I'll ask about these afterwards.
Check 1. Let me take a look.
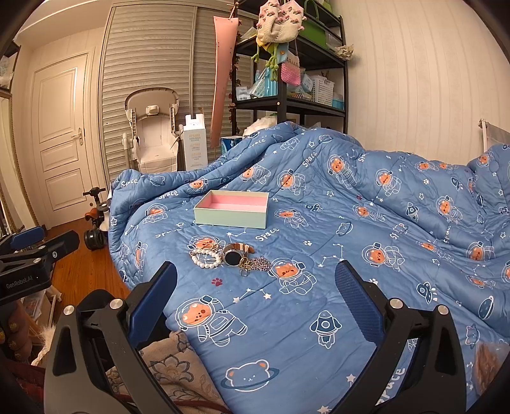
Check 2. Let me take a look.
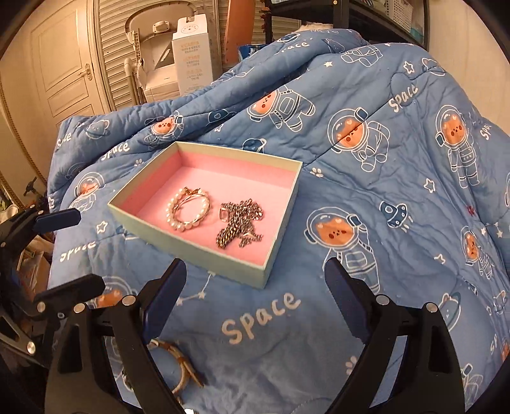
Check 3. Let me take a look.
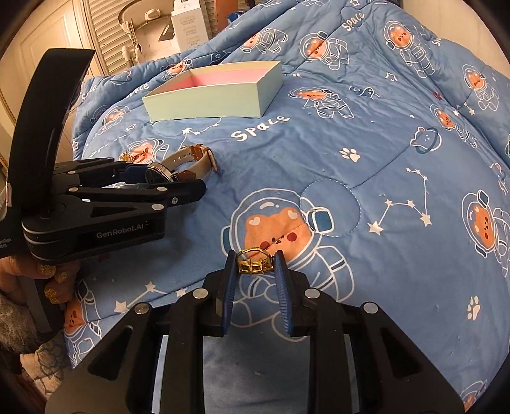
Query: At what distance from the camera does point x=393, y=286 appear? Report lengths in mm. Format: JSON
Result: {"result_mm": 94}
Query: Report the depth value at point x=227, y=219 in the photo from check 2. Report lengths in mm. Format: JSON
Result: {"result_mm": 233}
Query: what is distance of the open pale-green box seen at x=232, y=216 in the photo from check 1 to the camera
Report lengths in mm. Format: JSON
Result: {"result_mm": 516}
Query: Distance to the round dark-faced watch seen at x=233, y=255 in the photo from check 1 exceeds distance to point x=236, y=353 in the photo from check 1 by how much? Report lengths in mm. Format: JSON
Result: {"result_mm": 183}
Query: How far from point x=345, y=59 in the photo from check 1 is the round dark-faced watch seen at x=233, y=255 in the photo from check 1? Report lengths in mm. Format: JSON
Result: {"result_mm": 1629}
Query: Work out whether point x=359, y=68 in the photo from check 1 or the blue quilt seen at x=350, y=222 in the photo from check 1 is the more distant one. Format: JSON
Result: {"result": "point x=359, y=68 in the photo from check 1"}
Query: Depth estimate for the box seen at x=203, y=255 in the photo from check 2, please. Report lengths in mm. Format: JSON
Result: {"result_mm": 159}
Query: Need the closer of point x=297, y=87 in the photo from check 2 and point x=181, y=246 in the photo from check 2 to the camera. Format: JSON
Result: {"result": "point x=181, y=246 in the photo from check 2"}
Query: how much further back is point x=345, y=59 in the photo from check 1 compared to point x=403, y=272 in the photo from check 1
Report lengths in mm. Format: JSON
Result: {"result_mm": 778}
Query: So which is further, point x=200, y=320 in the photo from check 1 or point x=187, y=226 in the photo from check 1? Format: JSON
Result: {"result": "point x=187, y=226 in the photo from check 1"}
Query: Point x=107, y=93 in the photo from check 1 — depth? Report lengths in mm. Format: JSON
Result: {"result_mm": 1110}
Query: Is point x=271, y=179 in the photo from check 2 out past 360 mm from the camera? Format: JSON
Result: {"result": false}
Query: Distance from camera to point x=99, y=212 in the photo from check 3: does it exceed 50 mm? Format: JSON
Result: {"result": true}
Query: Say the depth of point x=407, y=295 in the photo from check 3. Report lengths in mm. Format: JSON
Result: {"result_mm": 87}
